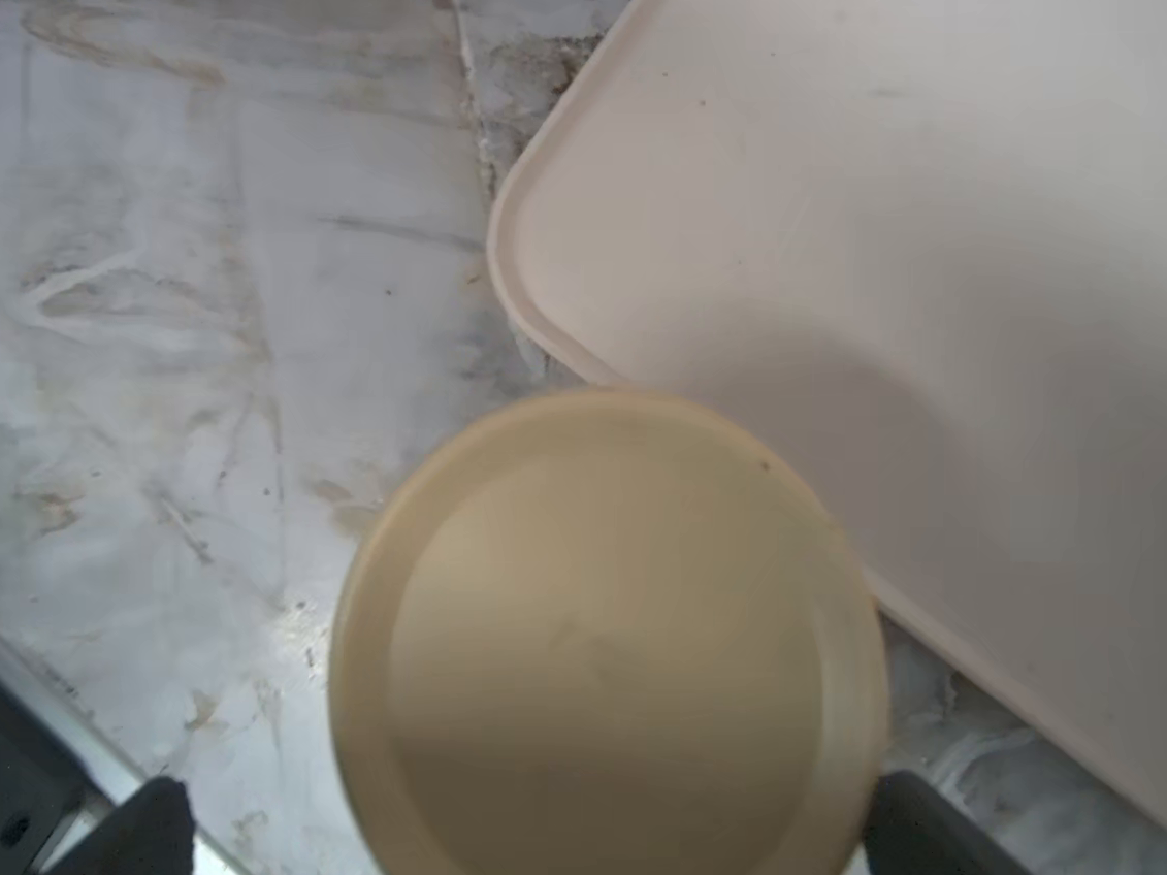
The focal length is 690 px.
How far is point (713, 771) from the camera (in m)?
0.097
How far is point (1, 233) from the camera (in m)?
0.236
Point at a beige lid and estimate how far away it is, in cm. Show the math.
Location: (606, 672)
Edges: (345, 784), (872, 608)
Size in the image = √((872 − 345)² + (784 − 608)²) = 556 px
True size ≈ 7.8 cm
Depth = focal length × true size ÷ size in the image = 690 × 7.8 ÷ 556 = 9.7 cm
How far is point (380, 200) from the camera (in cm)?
22.7
